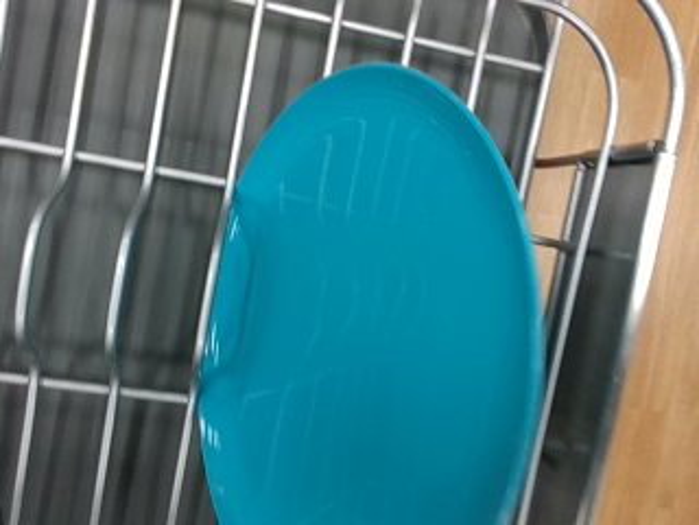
| pixel [62, 429]–pixel [411, 246] distance (centimetres) | 18.1 |
| pixel [475, 99] distance from lens (centimetres) | 27.8 |
| distance from camera to pixel [243, 158] (centimetres) | 28.9 |
| pixel [638, 141] range from camera (centimetres) | 34.9 |
